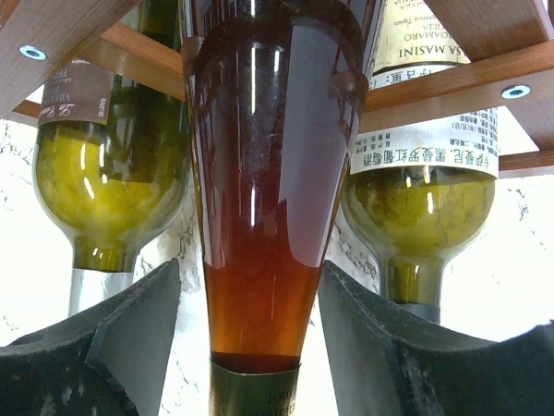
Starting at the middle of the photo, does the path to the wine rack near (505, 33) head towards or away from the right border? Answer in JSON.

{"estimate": "towards"}

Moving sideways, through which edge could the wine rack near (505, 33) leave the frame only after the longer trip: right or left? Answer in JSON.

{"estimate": "left"}

